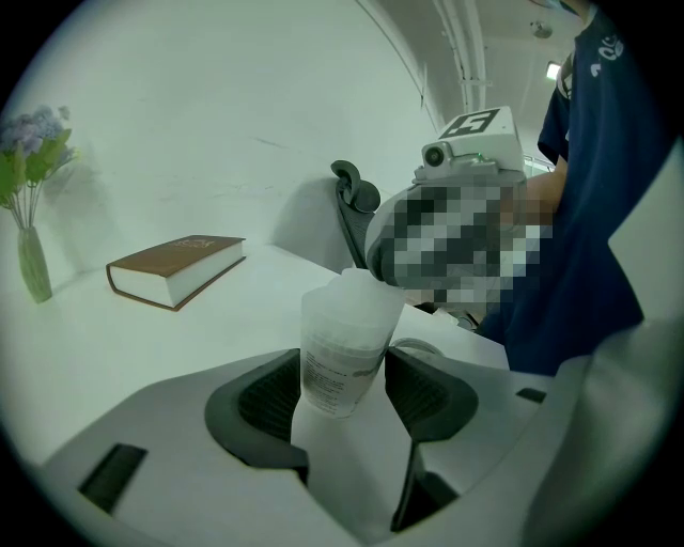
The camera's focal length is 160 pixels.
Q1. The point at (261,201) and the cotton swab container at (339,353): which of them is farther from the lens?
A1. the point at (261,201)

Q2. Less than 1000 mm between the lens and the point at (378,202)?
A2. yes

Q3. What is the direct line distance between the cotton swab container at (339,353) and the point at (208,229) in millimeters? A rough figure will do.
A3. 475 mm

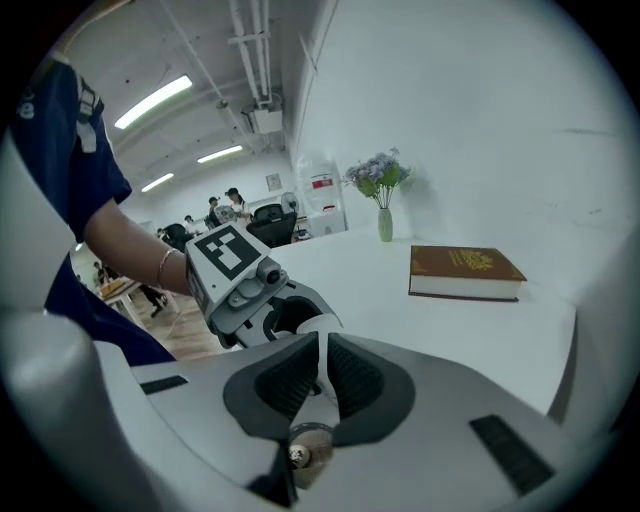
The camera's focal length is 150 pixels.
Q4. The point at (266,241) and the point at (331,124): which of them is farther from the lens?
A4. the point at (266,241)

Q5. Less than 3000 mm between the lens and the point at (223,183)?
A5. no

Q6. What is the direct line distance between the point at (223,183) and the point at (266,241) in millimeters? A rough figure will do.
A6. 4845 mm

